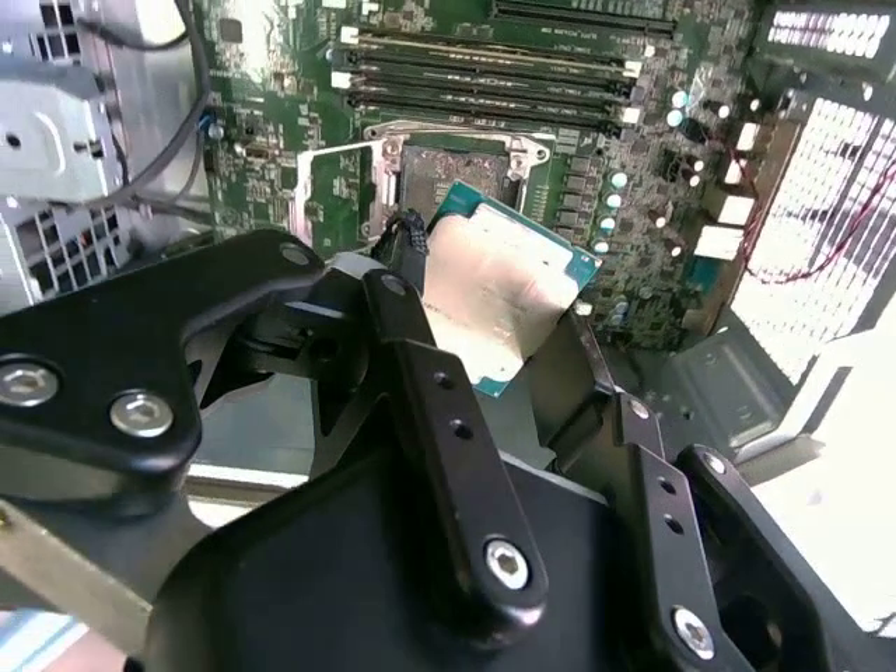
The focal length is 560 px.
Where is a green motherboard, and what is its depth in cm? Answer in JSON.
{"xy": [353, 105], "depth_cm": 29.4}
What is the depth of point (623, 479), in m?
0.10
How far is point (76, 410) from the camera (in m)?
0.06
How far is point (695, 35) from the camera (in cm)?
27.6
